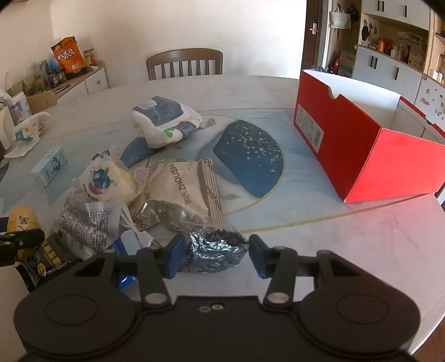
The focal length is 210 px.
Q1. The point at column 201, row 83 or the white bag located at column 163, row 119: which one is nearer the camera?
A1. The white bag located at column 163, row 119

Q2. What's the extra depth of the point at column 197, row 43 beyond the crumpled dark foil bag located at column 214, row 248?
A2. Approx. 35 inches

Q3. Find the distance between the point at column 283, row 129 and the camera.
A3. Approx. 14 inches

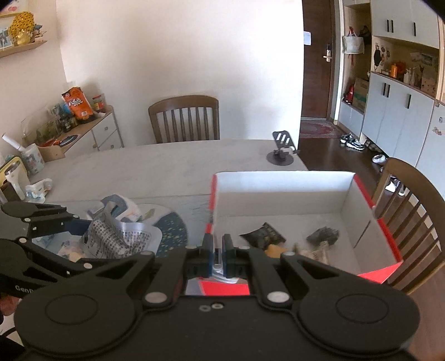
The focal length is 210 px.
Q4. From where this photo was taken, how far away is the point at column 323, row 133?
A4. Approx. 96 inches

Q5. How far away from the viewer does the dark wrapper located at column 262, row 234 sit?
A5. Approx. 14 inches

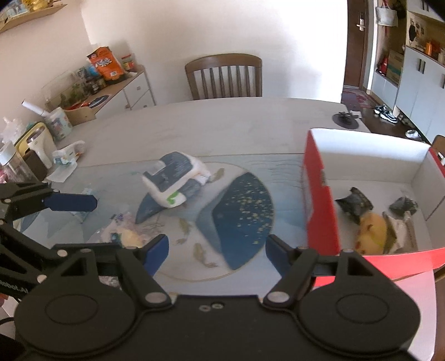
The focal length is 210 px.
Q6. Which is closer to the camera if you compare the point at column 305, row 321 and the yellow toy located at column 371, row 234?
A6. The point at column 305, row 321

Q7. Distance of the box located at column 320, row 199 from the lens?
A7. Approx. 9 inches

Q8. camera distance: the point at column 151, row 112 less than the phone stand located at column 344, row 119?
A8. No

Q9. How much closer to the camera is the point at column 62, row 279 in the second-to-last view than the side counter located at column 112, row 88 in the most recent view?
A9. 34 inches

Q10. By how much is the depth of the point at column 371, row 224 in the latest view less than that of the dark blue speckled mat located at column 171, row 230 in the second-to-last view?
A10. 7 inches

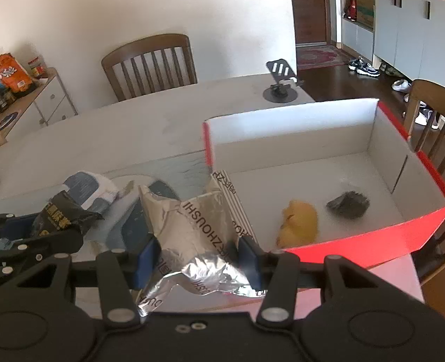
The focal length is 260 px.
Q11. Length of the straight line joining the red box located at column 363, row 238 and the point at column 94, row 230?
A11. Approx. 15 inches

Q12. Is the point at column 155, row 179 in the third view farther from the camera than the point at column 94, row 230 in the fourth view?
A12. No

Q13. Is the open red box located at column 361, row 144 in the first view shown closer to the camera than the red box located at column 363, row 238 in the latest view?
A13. Yes

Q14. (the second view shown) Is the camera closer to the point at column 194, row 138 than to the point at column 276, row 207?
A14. No

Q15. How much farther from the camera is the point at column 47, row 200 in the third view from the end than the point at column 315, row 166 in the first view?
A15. 10 inches

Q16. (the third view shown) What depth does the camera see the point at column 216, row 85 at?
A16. Approx. 46 inches

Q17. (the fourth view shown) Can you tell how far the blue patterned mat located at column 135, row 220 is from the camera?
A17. Approx. 15 inches

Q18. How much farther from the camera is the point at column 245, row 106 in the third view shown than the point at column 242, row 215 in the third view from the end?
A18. 6 inches

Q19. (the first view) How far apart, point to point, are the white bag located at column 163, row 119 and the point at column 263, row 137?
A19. Approx. 6 inches

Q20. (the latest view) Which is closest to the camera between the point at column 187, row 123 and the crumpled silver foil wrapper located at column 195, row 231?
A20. The crumpled silver foil wrapper located at column 195, row 231

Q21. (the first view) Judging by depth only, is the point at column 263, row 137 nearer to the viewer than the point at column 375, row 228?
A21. No

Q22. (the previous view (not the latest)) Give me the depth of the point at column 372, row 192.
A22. Approx. 12 inches

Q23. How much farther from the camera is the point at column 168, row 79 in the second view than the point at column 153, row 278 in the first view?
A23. 43 inches

